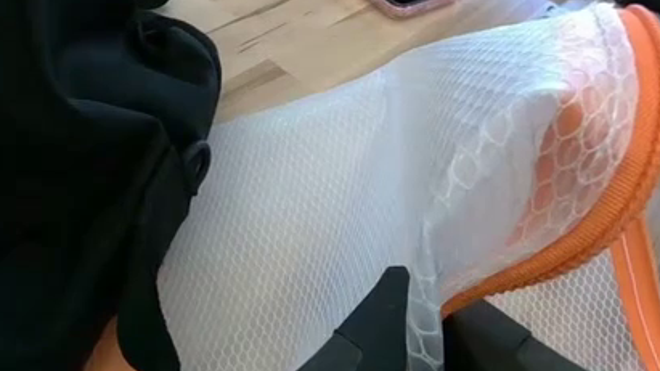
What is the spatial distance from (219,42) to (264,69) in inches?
1.47

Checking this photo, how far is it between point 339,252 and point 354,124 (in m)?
0.08

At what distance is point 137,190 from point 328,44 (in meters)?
0.20

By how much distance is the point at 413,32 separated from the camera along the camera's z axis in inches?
14.56

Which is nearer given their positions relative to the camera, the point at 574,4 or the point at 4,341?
the point at 4,341

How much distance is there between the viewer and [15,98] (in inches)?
6.39

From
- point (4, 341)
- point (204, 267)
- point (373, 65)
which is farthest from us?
point (373, 65)

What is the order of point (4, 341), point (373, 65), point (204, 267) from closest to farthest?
point (4, 341) → point (204, 267) → point (373, 65)

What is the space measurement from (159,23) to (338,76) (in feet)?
0.38

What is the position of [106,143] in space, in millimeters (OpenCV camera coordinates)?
(-74, -14, 178)

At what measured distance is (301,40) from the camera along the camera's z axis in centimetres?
34.8

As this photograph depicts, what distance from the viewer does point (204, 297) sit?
215mm

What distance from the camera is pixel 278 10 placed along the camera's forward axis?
1.202 ft

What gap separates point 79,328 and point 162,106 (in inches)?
3.44

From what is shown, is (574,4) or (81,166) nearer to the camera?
(81,166)

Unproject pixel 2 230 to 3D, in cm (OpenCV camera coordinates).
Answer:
(-10.8, 1.5, 17.5)

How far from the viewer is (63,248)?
7.05 inches

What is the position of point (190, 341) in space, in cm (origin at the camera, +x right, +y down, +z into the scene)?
(-5.4, 6.1, 20.2)

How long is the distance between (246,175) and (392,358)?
19.6 centimetres

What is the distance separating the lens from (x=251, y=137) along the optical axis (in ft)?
0.89

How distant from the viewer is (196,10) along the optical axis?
13.93 inches

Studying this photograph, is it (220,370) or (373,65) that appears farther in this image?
(373,65)

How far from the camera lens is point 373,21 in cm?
37.2
